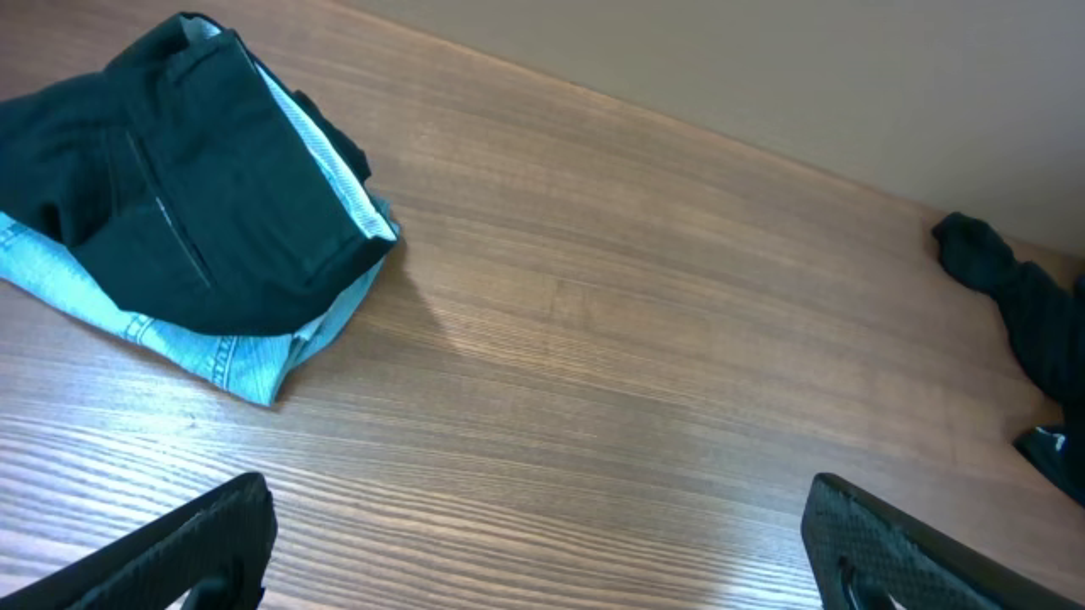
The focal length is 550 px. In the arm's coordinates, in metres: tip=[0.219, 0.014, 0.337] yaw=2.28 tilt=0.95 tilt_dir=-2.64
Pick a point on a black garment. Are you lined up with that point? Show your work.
Black garment: at (160, 171)
Going straight down, the gripper lands at: (405, 560)
Offset right in the image ≈ -0.185 m
Offset up in the image ≈ 0.217 m
Image right, in the arm's axes = (cos(yaw), sin(yaw)) = (cos(2.28), sin(2.28)) = (-0.651, 0.759)
Image up, in the arm's axes = (-sin(yaw), cos(yaw)) = (-0.759, -0.651)
Move = offset right × image right + offset up × image up = -0.185 × (-0.651, 0.759) + 0.217 × (-0.759, -0.651) = (-0.044, -0.282) m
Goal = tip + move = (0.219, 0.014) + (-0.044, -0.282) = (0.175, -0.268) m
Length of the move = √((-0.044)² + (-0.282)²) = 0.285 m
Lined up (within 0.02 m)? 0.285 ≥ 0.02, so no
